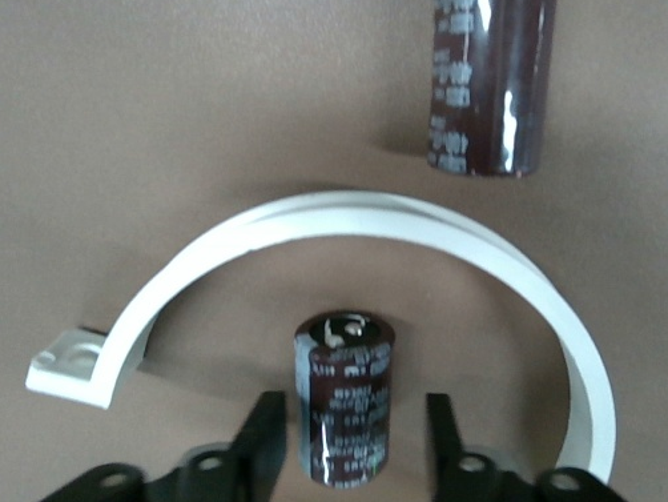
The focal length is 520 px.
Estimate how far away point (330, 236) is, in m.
0.161
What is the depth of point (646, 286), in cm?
16.5
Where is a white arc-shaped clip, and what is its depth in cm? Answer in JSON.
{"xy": [354, 220], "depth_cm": 13.5}
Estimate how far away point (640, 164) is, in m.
0.153
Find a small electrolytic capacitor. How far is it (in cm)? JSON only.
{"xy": [346, 396], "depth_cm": 14.4}
